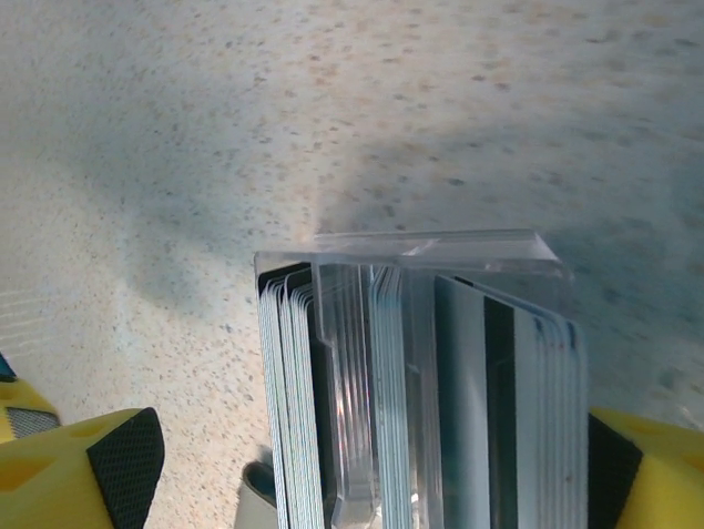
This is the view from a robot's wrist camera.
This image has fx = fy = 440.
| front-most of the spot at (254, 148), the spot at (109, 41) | spot at (254, 148) |
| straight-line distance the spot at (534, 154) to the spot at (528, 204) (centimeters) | 1.5 |
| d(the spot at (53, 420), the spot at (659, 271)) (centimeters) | 25.0 |
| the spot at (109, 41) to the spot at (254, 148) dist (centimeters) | 16.7 |
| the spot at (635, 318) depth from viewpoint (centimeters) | 11.5 |
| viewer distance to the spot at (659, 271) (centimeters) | 11.1 |
